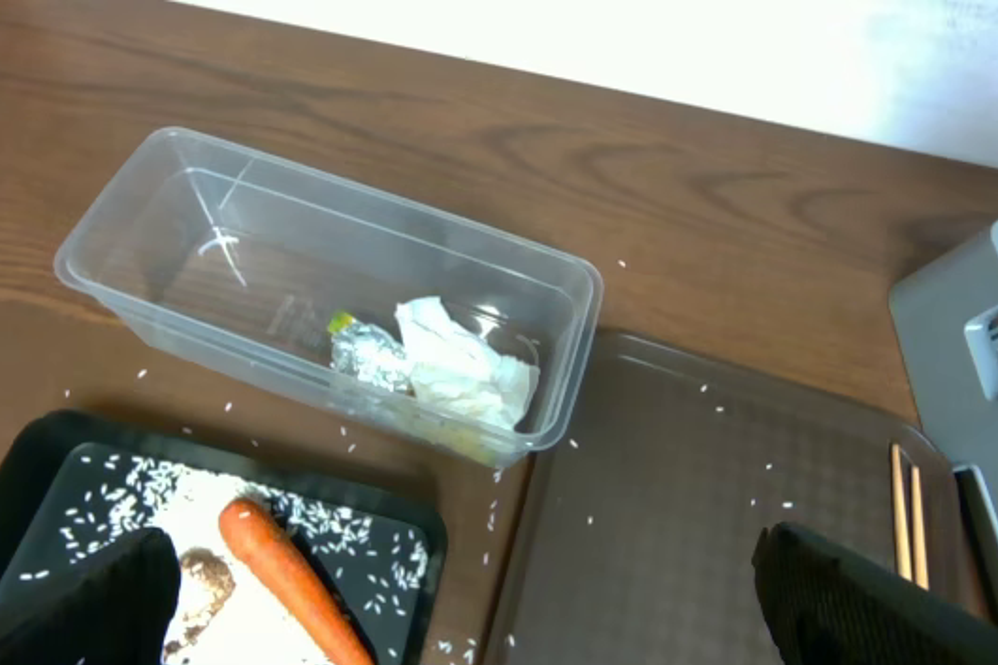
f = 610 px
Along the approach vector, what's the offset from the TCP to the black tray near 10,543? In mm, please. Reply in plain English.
Around 207 mm to go.
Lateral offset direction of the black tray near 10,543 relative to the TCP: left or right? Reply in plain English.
Going by the photo, left.
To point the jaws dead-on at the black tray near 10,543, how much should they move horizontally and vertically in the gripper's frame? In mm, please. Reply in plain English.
Move 282 mm to the left and 204 mm down.
